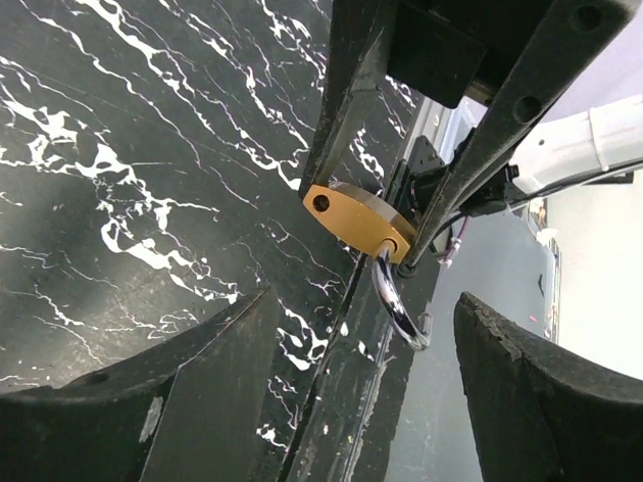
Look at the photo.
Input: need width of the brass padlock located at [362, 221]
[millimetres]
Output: 23mm
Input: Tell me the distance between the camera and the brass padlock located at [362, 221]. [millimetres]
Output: 179mm
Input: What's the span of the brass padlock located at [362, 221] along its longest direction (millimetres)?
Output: 47mm
